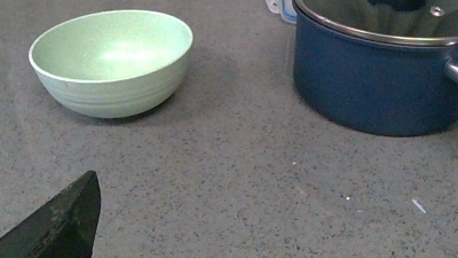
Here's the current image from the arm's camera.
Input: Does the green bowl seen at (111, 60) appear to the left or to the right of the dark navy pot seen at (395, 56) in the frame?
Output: left
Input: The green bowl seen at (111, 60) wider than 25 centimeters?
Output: No.
